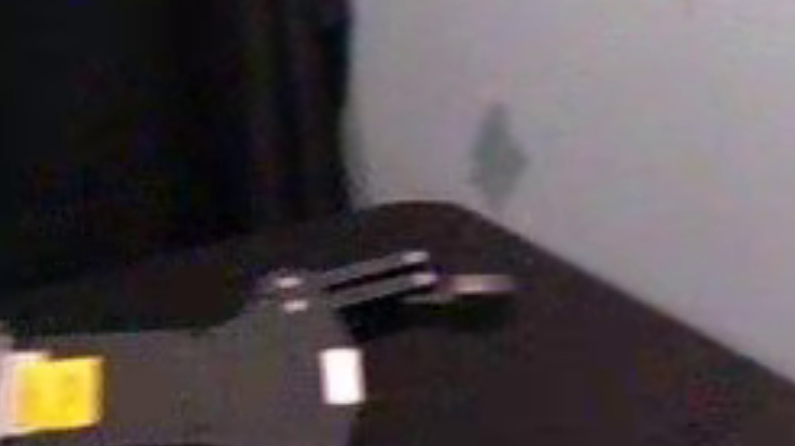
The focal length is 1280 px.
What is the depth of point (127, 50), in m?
0.939
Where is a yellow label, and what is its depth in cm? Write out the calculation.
Location: (53, 389)
Edge pixels: (13, 397), (100, 391)
Apparent size = √((100 - 13)² + (397 - 391)²) = 87 px
Real size ≈ 2.3 cm
Depth = focal length · real size / apparent size = 1280 · 2.3 / 87 = 33.8 cm
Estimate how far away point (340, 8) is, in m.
0.949
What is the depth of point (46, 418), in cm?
33.8
